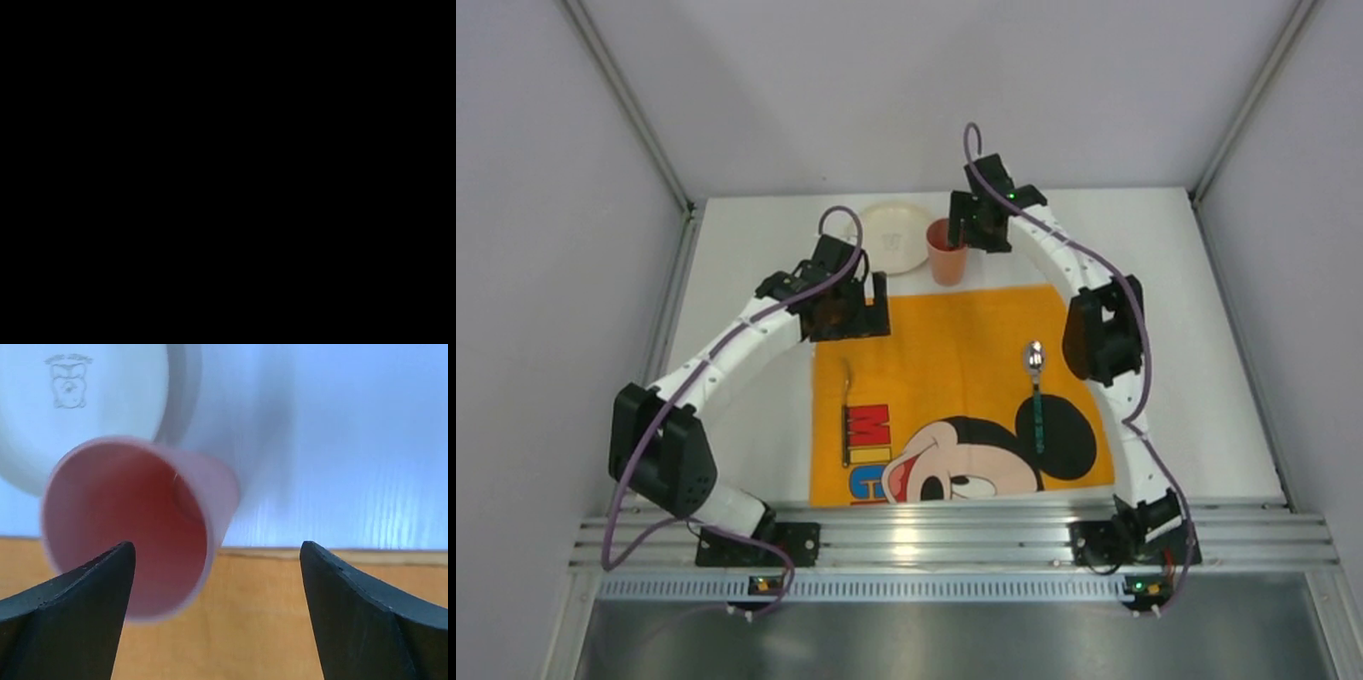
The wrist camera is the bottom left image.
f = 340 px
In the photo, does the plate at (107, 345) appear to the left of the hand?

yep

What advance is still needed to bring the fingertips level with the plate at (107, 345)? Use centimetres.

Close to 19.4 cm.

